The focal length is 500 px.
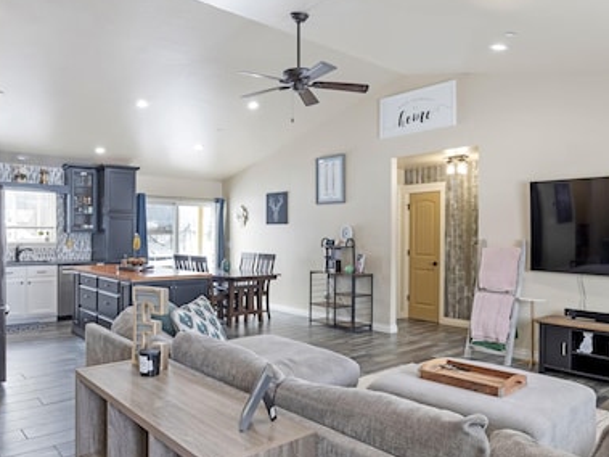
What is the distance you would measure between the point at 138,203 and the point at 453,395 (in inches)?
291

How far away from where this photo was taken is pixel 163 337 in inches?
94.2

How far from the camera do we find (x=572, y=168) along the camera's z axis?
16.9 feet

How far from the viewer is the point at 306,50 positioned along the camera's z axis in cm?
575

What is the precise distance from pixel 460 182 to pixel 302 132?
8.25 feet

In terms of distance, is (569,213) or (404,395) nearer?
(404,395)

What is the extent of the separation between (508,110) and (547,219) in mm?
1253

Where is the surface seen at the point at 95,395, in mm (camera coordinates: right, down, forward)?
(-899, 715, 2064)

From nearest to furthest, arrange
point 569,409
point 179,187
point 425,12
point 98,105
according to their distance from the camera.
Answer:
point 569,409 → point 425,12 → point 98,105 → point 179,187

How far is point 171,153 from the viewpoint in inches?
331

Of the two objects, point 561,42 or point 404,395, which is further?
point 561,42

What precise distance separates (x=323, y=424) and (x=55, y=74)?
18.4ft

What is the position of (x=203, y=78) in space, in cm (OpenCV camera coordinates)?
(-125, -183, 614)

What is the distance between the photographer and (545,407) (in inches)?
102

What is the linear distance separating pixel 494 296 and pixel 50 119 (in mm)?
6012

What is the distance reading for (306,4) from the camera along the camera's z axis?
364cm

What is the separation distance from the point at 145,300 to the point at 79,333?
4.87 meters

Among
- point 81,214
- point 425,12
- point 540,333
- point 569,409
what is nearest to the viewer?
point 569,409

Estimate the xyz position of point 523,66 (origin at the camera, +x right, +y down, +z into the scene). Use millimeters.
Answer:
(2066, -1530, 5029)

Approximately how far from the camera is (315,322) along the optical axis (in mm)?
7403

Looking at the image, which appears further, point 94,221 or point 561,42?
point 94,221

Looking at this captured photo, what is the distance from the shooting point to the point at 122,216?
26.9 feet

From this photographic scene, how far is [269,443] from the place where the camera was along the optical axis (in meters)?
1.31
